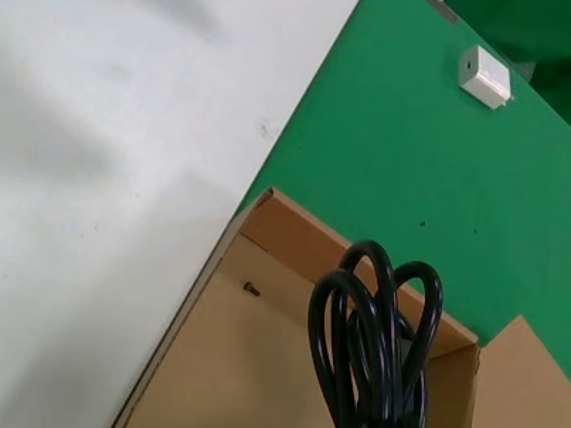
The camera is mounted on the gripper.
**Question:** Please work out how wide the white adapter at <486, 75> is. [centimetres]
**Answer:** About 6.8cm.

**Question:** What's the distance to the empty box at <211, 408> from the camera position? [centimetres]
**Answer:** About 29.6cm.

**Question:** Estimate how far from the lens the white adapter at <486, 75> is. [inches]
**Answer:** About 22.4in.

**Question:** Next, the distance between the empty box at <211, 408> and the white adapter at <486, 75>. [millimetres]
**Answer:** About 428mm.

